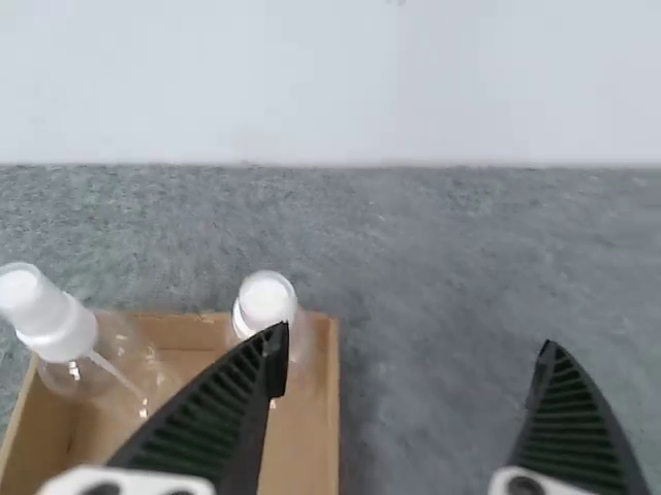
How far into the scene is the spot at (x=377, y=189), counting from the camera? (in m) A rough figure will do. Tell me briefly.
Relative to the camera, the spot at (x=377, y=189) sits at a depth of 0.45 m.
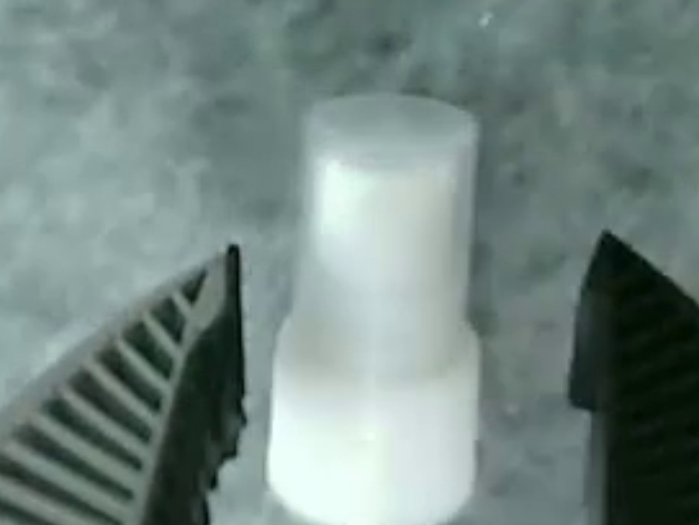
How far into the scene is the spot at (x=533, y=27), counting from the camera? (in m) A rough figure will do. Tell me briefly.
Relative to the camera, the spot at (x=533, y=27) sits at a depth of 0.12 m.
